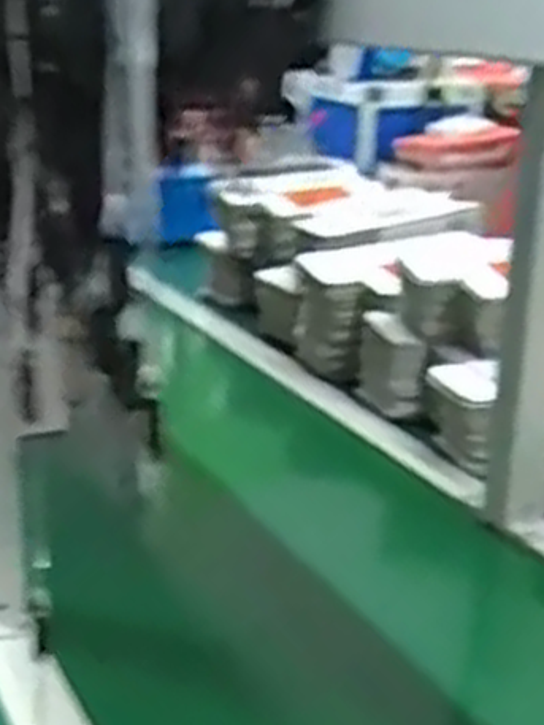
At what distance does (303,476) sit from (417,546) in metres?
0.230

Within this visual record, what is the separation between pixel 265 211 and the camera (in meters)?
1.613

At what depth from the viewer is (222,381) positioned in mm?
1613

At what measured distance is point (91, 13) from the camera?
0.361 metres

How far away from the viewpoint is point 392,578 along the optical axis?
4.185ft

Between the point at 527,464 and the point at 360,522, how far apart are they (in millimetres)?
384

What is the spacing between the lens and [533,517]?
1.007 metres

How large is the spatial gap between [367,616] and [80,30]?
97.1 centimetres

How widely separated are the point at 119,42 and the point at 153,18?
0.016 metres

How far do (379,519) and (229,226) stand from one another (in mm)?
508

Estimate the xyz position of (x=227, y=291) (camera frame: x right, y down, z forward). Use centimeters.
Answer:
(-6.1, -9.5, 165.0)

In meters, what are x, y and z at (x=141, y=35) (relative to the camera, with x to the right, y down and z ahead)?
(-0.037, -0.091, 0.345)

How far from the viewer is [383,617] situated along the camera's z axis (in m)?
1.254

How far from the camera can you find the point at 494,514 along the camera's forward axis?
3.336 ft

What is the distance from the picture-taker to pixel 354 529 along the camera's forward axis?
1352mm

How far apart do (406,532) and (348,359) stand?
207 mm

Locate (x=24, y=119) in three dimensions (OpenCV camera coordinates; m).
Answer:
(-0.079, -0.077, 0.390)

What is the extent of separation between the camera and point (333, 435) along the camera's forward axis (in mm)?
1396
